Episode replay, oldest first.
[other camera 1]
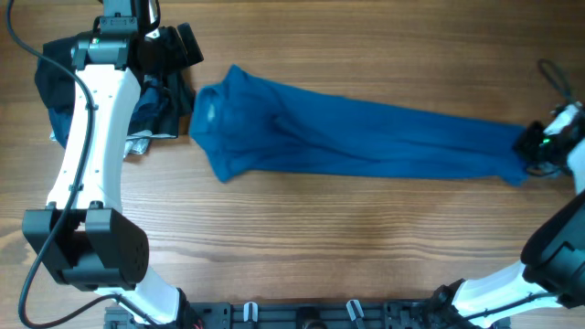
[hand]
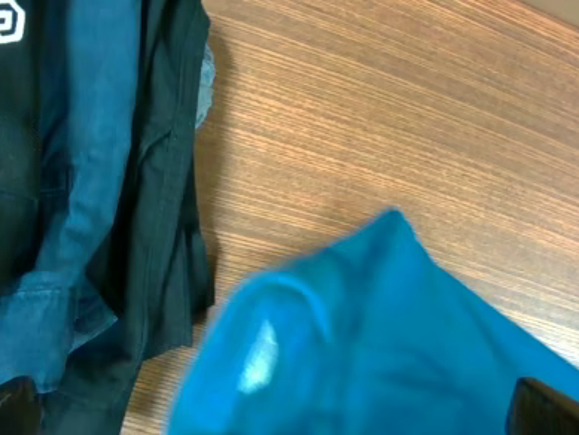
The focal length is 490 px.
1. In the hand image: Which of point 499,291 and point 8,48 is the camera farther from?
Point 499,291 sits farther back.
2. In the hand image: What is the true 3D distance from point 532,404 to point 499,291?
It comes to 28.2 centimetres.
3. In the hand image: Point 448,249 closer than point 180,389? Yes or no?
No.
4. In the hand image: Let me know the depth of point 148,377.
That's 28.9 centimetres.
